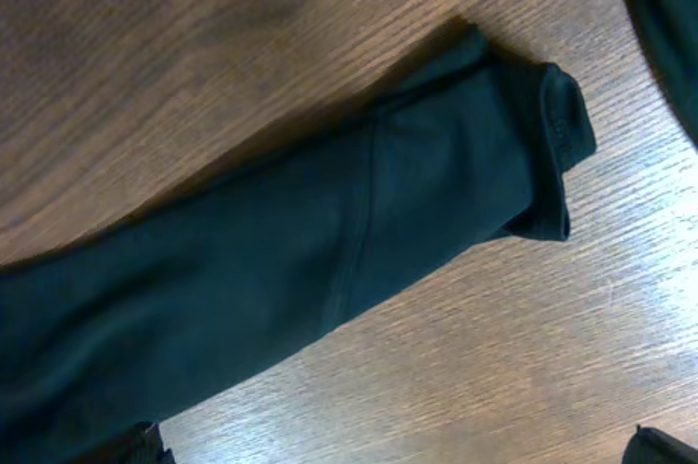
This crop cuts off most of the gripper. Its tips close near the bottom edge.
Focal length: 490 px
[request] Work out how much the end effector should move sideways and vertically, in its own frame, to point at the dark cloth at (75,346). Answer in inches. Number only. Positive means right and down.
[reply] (-6.3, 2.5)
